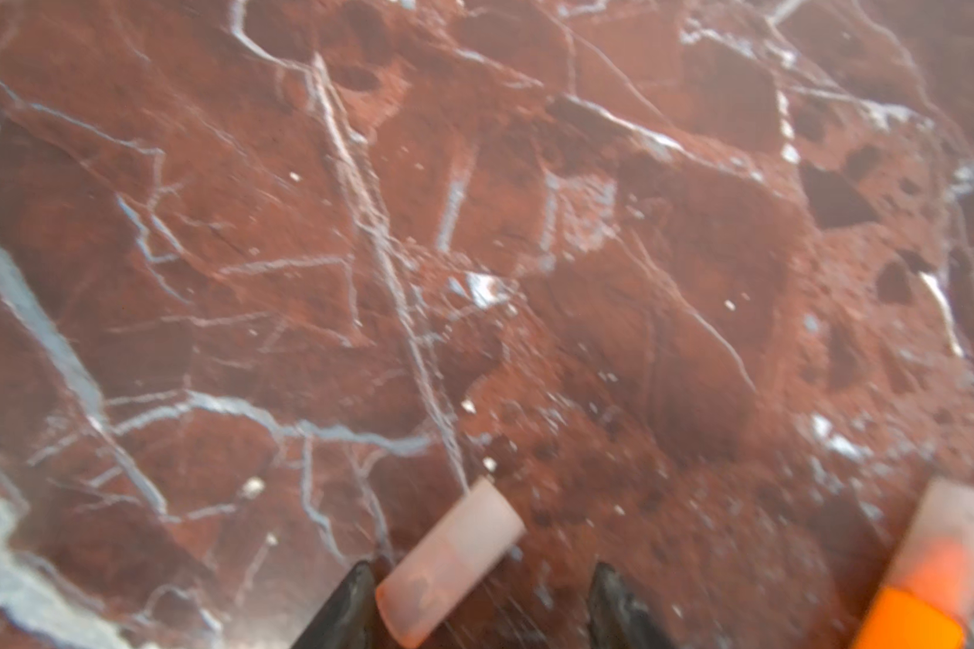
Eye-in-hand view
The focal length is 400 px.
Are my finger tips less than 90 millimetres off from the orange pen? (yes/no)
No
Shift needed to aim at the separate cap @ (475, 533), excluding any forward motion, in millimetres?
Right: 1 millimetre, up: 4 millimetres
Along the line the hand is pointing, how far ahead of the fingertips does the separate cap @ (475, 533) lie, in millimetres?
10 millimetres
